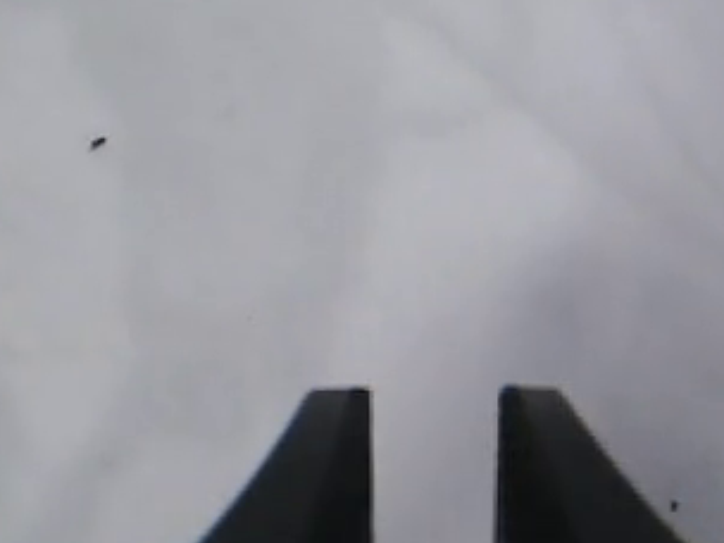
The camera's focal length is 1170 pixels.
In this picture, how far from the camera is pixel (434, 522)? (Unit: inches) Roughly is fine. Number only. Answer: 11
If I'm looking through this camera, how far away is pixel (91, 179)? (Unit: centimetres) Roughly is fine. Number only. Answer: 27
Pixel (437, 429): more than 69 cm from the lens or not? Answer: no
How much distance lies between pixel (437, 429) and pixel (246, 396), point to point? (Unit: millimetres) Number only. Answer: 49
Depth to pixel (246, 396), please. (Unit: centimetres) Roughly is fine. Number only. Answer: 26
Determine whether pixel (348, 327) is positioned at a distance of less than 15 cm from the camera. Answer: no
